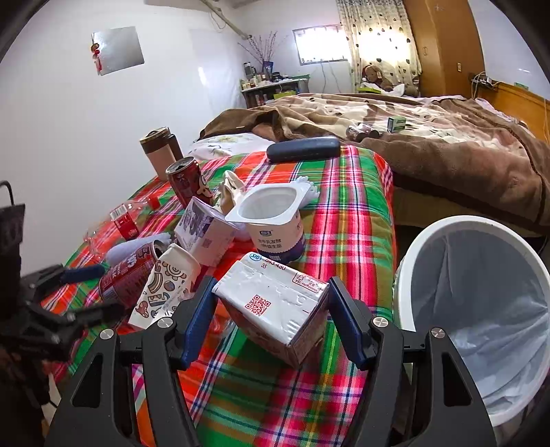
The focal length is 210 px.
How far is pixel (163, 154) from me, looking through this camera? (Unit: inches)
roughly 18 inches
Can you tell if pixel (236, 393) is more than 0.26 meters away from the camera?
no
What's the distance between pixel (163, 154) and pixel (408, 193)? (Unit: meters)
roughly 0.66 meters
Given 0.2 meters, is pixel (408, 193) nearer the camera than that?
no
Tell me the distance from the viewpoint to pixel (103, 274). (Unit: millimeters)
roughly 191 millimeters
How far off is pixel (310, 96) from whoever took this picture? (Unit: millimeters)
roughly 1434 millimeters
